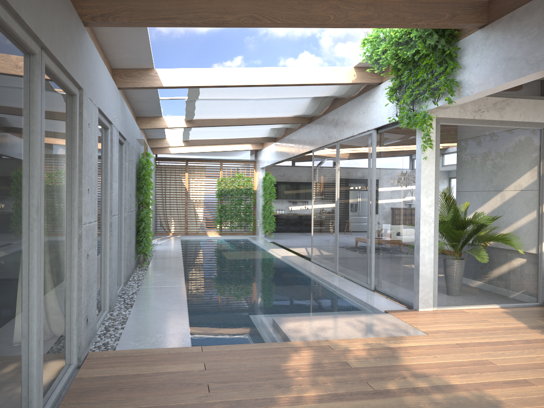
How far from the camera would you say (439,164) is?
6.47 meters

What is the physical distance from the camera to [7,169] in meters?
2.55

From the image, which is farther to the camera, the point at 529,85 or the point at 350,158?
the point at 350,158

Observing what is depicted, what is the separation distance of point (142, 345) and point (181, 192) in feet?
47.9

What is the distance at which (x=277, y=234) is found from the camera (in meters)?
20.1

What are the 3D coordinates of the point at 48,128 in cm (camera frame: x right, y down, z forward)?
(-160, -54, 337)

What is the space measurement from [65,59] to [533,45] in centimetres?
410

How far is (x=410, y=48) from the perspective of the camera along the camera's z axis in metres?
5.98

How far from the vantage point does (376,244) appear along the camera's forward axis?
8043 millimetres

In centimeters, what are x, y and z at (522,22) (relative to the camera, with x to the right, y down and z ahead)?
(241, -175, 454)

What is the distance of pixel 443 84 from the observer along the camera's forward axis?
18.2 feet

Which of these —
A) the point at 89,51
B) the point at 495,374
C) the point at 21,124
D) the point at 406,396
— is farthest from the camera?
the point at 89,51

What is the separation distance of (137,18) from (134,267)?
6.21 meters

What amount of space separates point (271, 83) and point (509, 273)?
177 inches

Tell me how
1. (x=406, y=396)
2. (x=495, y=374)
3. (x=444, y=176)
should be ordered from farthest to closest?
(x=444, y=176)
(x=495, y=374)
(x=406, y=396)

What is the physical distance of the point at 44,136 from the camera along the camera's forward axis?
3.28 meters

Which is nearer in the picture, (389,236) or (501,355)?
(501,355)

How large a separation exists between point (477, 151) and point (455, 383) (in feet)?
12.5

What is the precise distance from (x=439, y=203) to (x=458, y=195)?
314 mm

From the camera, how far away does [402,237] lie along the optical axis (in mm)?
7117

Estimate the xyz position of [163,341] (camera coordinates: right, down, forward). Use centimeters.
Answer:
(-115, 145, 498)

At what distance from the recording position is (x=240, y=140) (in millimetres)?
15675

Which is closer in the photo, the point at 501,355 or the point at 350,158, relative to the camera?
the point at 501,355
